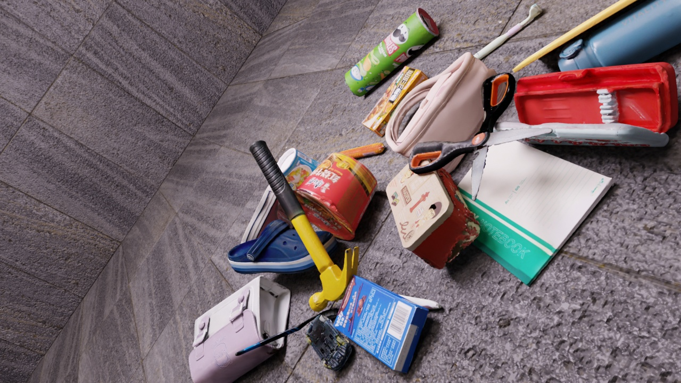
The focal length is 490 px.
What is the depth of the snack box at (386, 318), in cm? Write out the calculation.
Opposite edges: (340, 304), (417, 342)
Real span ≈ 11.8 cm
Span in the image = √((417 - 340)² + (342 - 304)²) = 86 px
Depth = focal length · real span / span in the image = 490 · 11.8 / 86 = 67.2 cm
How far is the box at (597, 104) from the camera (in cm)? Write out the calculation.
Opposite edges: (498, 123), (676, 123)
Real span ≈ 20.7 cm
Span in the image = 676 - 498 = 178 px
Depth = focal length · real span / span in the image = 490 · 20.7 / 178 = 57.0 cm
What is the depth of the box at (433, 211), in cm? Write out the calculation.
Opposite edges: (403, 167), (457, 256)
Real span ≈ 14.5 cm
Span in the image = √((457 - 403)² + (256 - 167)²) = 104 px
Depth = focal length · real span / span in the image = 490 · 14.5 / 104 = 68.3 cm
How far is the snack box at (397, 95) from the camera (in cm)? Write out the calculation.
Opposite edges: (418, 69), (370, 130)
Real span ≈ 16.1 cm
Span in the image = √((418 - 370)² + (130 - 69)²) = 78 px
Depth = focal length · real span / span in the image = 490 · 16.1 / 78 = 101.1 cm
